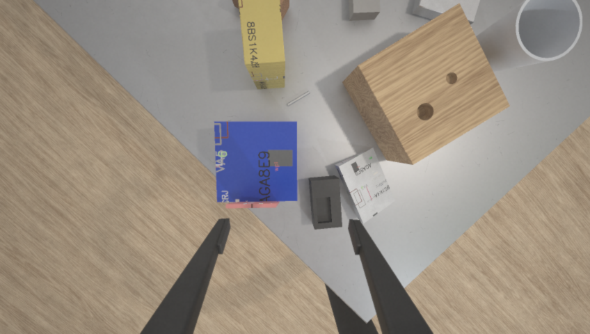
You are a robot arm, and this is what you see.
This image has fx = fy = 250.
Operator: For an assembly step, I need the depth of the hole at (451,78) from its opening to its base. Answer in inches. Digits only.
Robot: 0.3
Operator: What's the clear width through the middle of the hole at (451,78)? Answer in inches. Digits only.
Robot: 0.5
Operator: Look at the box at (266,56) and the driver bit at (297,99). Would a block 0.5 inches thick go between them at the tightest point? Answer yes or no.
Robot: Yes.
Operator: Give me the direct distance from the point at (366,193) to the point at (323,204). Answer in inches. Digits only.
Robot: 2.5
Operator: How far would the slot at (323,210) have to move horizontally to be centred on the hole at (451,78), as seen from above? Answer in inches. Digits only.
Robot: 8.2
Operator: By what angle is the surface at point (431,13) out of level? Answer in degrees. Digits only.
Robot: 89
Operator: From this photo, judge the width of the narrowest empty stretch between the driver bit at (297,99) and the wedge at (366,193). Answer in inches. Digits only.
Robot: 4.1
